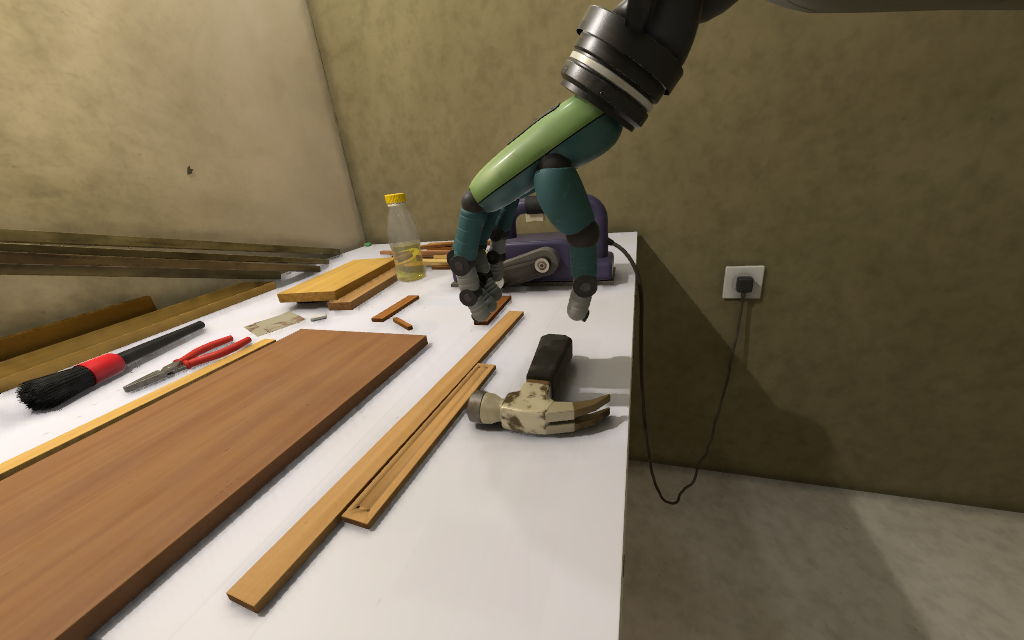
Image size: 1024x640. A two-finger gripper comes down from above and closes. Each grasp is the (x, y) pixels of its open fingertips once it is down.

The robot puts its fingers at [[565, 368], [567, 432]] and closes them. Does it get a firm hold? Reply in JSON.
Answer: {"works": false, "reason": "finger_hits_object"}

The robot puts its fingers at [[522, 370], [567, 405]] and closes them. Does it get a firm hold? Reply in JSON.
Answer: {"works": true}

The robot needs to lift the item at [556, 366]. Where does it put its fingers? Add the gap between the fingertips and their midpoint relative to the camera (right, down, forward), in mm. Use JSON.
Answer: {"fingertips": [[513, 365], [589, 387]], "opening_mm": 81, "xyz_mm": [33, 50, 339]}

